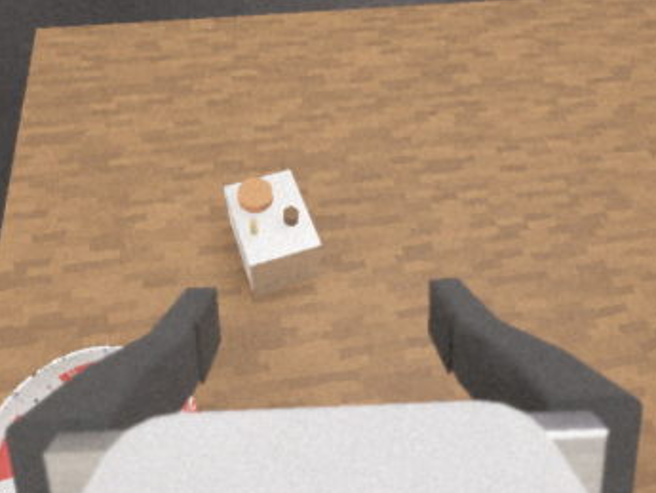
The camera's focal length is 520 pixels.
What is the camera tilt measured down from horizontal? 60°
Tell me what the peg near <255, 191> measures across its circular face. 0.03 m
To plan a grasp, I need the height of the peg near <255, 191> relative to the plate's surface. 0.01 m
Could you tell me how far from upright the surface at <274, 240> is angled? 90°
